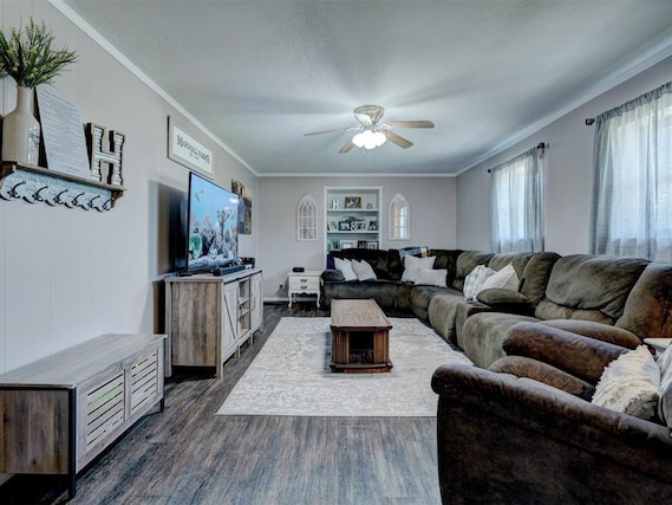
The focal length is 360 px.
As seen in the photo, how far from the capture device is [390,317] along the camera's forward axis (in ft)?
18.2

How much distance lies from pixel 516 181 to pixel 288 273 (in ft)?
13.6

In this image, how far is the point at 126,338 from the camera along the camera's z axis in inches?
89.7

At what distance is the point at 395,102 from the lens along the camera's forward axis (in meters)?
3.37

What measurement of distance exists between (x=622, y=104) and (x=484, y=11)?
1.65m

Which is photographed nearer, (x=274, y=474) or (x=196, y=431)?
(x=274, y=474)

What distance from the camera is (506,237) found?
486 cm

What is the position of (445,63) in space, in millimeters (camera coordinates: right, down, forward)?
(812, -1403, 2650)

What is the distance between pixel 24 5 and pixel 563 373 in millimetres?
3184

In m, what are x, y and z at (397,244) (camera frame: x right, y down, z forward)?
(1.22, -0.17, 7.13)

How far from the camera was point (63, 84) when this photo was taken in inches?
78.9

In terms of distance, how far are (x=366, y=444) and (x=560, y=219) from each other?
10.2ft

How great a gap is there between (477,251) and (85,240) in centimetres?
514

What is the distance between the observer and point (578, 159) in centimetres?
348

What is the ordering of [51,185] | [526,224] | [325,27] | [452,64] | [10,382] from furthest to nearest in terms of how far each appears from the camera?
[526,224] → [452,64] → [325,27] → [51,185] → [10,382]

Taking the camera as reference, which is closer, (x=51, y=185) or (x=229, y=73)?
(x=51, y=185)

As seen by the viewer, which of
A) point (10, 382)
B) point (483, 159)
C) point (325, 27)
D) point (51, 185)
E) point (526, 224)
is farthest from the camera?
point (483, 159)

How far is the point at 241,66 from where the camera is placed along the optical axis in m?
2.68

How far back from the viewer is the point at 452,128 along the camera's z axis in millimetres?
4222

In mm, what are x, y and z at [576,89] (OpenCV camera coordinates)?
(2129, -1443, 3179)

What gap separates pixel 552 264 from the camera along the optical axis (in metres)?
3.55

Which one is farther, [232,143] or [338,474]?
[232,143]

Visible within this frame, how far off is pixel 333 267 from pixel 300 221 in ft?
4.10
